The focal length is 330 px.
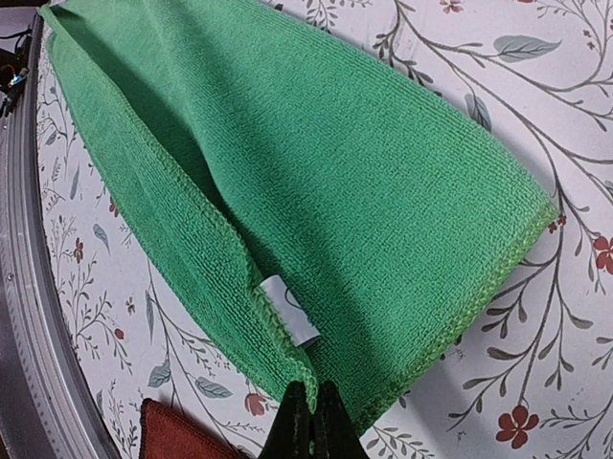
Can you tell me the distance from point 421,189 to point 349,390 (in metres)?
0.080

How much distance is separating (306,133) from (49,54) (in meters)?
0.431

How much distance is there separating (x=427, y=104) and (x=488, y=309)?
0.261ft

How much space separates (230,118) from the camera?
14.8 centimetres

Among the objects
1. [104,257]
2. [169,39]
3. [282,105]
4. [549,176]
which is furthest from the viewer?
[104,257]

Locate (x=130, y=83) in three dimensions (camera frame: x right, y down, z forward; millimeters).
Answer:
(-126, -102, 193)

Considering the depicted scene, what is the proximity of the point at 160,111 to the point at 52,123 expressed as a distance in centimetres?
20.8

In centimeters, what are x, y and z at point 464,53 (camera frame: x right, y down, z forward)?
(6.6, -7.4, 11.3)

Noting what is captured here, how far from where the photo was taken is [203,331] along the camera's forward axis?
146 millimetres

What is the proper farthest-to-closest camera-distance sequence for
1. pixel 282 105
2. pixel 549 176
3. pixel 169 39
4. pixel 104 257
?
pixel 104 257 > pixel 169 39 > pixel 282 105 > pixel 549 176

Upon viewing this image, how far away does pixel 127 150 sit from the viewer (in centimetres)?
18.1

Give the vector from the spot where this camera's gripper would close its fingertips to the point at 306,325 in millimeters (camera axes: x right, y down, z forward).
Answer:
(-2, -16, 26)

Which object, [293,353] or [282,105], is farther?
[282,105]

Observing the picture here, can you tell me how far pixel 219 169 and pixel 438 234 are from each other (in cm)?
9.9

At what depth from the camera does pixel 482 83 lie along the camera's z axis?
0.361 ft

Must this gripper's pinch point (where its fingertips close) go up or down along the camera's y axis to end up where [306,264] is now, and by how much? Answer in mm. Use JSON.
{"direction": "up", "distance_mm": 38}

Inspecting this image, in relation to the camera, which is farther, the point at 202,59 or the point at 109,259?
the point at 109,259

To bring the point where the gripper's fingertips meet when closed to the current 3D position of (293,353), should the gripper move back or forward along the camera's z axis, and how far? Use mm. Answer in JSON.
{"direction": "forward", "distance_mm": 19}

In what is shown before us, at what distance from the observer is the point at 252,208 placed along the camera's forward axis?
0.139 m

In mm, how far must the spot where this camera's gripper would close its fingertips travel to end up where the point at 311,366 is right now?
16

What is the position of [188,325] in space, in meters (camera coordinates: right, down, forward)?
(-0.062, 0.051, 0.157)

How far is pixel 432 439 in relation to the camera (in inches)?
4.15

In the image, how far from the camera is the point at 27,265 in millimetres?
260

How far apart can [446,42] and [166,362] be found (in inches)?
8.45

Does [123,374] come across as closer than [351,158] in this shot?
No

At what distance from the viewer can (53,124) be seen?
0.261 metres

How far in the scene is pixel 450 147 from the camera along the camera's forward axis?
0.108 metres
